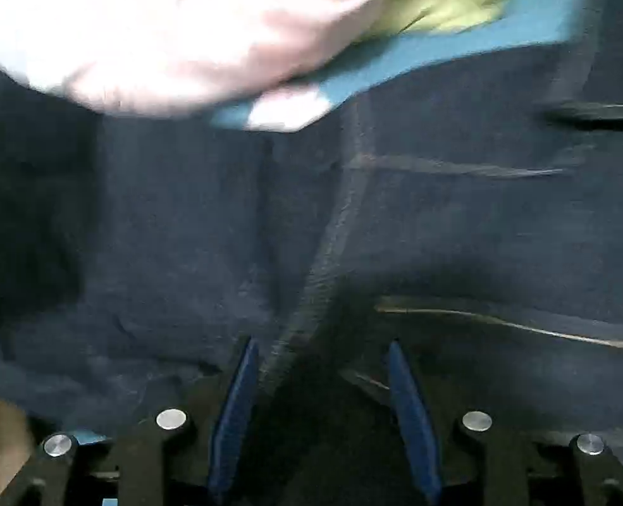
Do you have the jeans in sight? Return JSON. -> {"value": true}
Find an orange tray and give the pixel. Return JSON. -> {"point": null}
